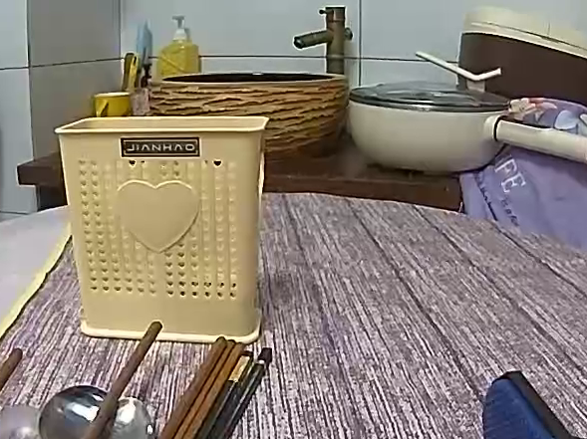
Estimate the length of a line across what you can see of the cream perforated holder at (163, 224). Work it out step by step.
True size ≈ 13.1 cm
Edges: (71, 229), (257, 229)
Apparent size = 257 − 71 = 186 px
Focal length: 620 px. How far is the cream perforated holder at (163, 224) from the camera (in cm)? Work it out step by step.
Distance from the camera = focal length × true size / apparent size = 620 × 13.1 / 186 = 43.7 cm
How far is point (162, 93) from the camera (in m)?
1.068
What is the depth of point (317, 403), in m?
0.354
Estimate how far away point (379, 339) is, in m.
0.430
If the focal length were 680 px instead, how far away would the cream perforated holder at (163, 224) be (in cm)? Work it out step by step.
Distance from the camera = focal length × true size / apparent size = 680 × 13.1 / 186 = 47.9 cm
